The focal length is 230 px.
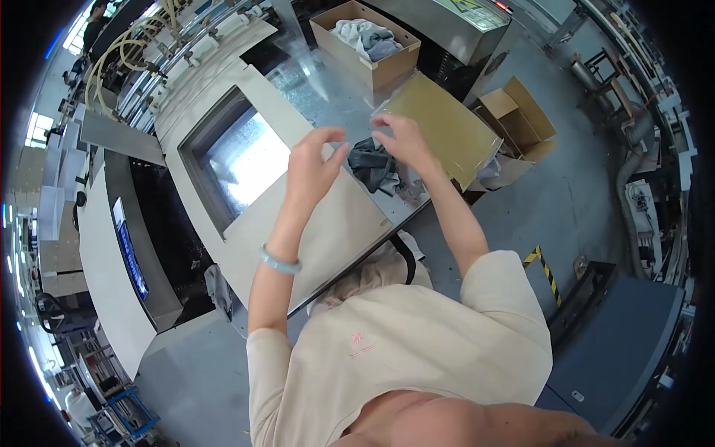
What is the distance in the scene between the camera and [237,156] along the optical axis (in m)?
0.530

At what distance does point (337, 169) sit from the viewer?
1.022 feet

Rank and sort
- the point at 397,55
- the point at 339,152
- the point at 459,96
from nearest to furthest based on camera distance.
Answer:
the point at 339,152 < the point at 397,55 < the point at 459,96

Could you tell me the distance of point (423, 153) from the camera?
0.351m

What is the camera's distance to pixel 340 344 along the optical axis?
0.867ft

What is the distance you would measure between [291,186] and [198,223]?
0.325 meters

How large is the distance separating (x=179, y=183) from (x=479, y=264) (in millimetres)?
676

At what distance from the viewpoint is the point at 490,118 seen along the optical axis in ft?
2.362

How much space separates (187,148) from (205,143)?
0.071m

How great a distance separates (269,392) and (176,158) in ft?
1.929

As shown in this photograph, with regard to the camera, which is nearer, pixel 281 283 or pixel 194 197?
pixel 281 283

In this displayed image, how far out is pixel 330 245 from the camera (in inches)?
17.07

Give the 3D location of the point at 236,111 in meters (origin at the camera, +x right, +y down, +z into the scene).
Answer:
(-0.353, -0.345, 0.550)

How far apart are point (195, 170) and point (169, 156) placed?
0.324 feet

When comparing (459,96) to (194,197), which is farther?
(459,96)

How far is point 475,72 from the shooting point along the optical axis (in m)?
0.460

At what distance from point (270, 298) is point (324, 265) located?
14.4 centimetres

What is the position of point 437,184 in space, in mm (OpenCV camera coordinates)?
(135, -71, 356)

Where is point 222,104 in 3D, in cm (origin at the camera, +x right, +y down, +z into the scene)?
(-36.3, -33.3, 48.1)

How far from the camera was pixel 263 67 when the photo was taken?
0.537 meters

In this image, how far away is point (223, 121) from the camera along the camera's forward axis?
0.547 meters

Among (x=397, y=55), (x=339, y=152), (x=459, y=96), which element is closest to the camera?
(x=339, y=152)
